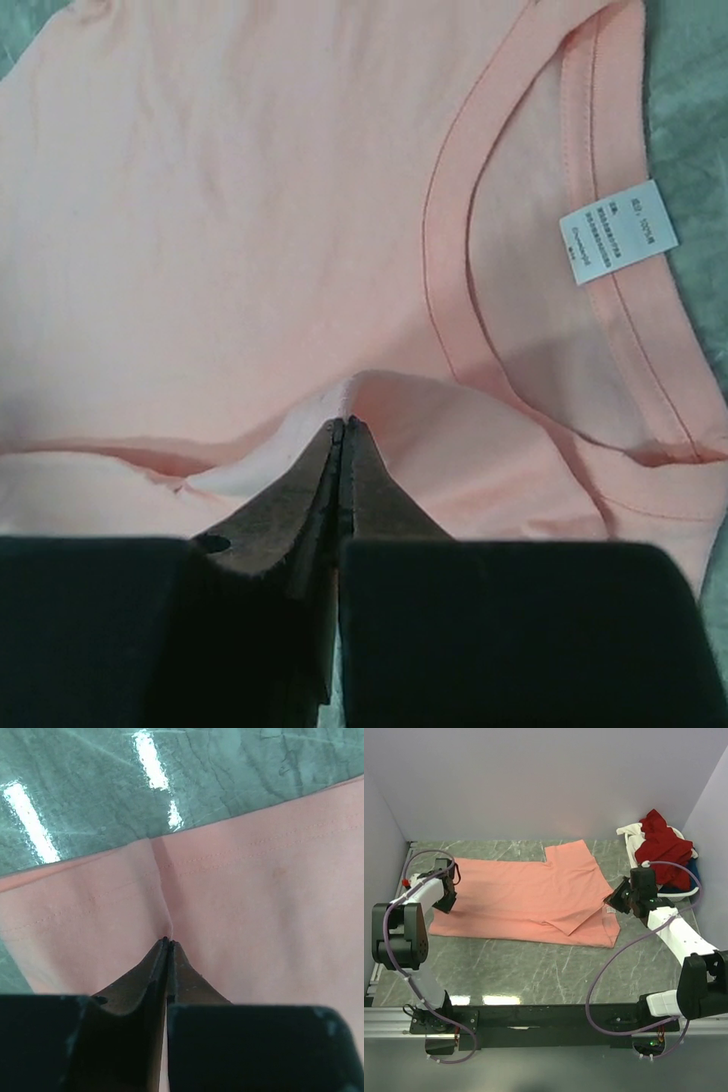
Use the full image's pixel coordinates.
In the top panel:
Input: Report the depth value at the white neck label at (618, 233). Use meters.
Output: Depth: 0.210 meters.
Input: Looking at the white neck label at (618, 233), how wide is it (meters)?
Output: My estimate is 0.025 meters.
